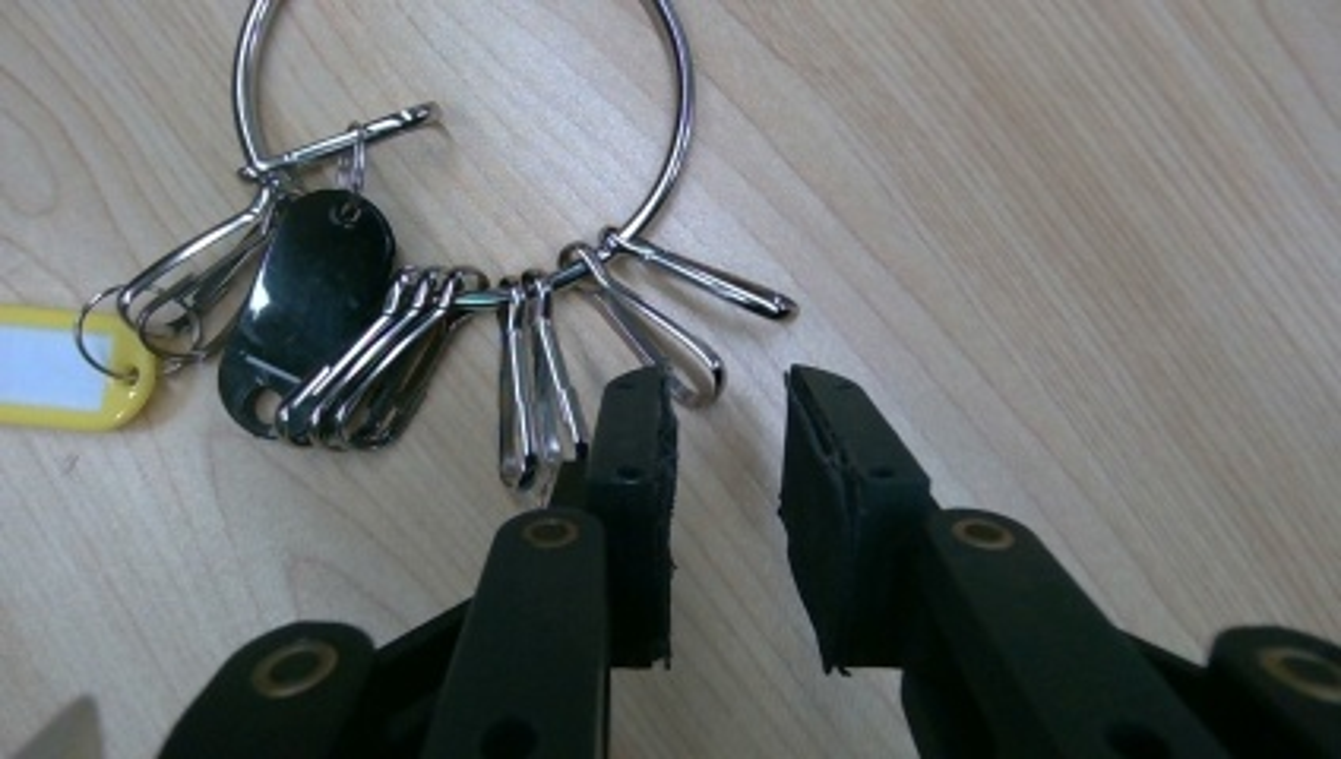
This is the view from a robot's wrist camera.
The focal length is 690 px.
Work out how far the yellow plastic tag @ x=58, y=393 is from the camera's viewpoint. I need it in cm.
approx. 12.0 cm
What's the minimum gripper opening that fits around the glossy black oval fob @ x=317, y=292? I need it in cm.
approx. 2.0 cm
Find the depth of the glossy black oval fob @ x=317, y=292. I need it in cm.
approx. 12.0 cm
